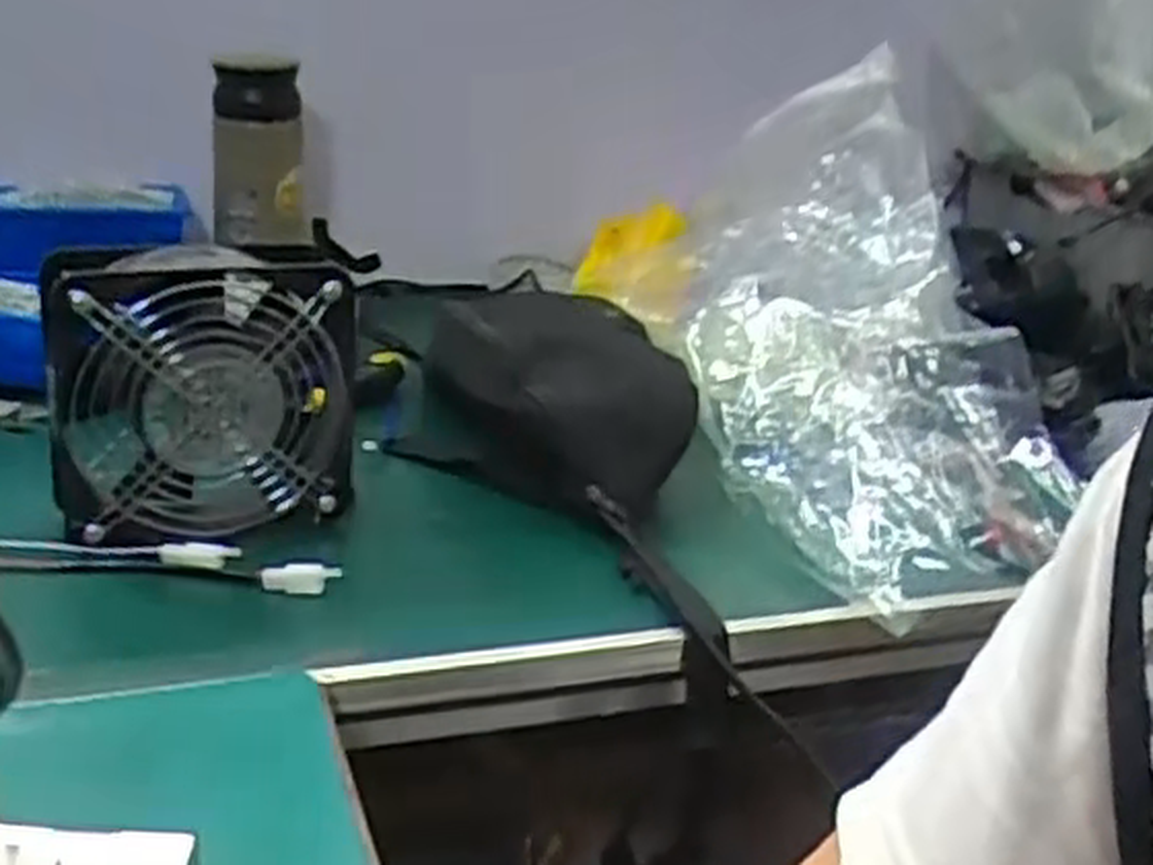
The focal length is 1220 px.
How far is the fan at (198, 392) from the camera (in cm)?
64.2
